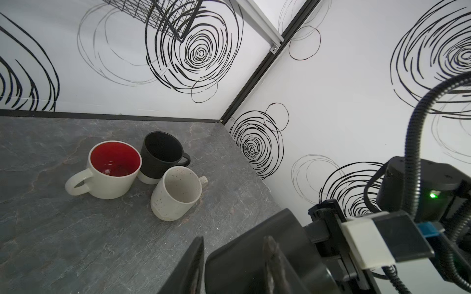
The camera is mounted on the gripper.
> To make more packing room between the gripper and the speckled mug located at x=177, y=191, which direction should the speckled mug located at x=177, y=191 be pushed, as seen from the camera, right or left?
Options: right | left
left
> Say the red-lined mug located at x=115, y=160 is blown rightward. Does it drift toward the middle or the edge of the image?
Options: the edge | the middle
the middle
